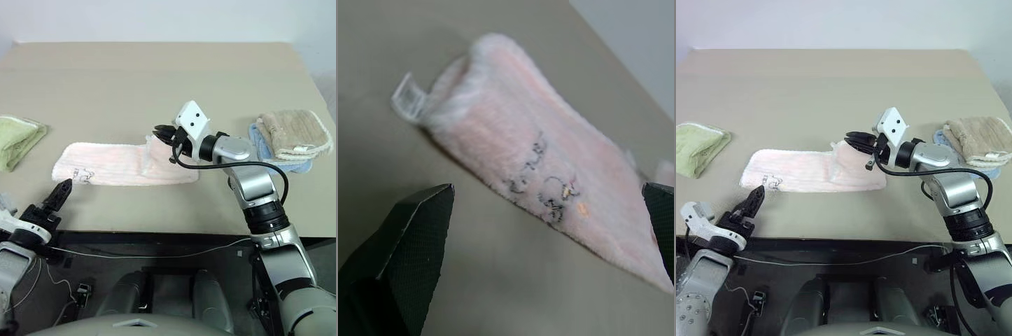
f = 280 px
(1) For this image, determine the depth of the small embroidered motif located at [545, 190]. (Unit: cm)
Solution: around 14.5 centimeters
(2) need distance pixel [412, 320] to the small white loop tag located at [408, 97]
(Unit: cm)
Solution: around 8.9 centimeters
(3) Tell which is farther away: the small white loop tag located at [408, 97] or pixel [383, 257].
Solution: the small white loop tag located at [408, 97]
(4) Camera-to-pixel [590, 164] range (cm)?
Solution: around 20.3 centimeters
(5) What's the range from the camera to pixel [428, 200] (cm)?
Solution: around 8.1 centimeters
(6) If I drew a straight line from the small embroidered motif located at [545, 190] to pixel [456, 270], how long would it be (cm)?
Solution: around 6.4 centimeters
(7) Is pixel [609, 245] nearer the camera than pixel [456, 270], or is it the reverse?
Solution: pixel [456, 270]
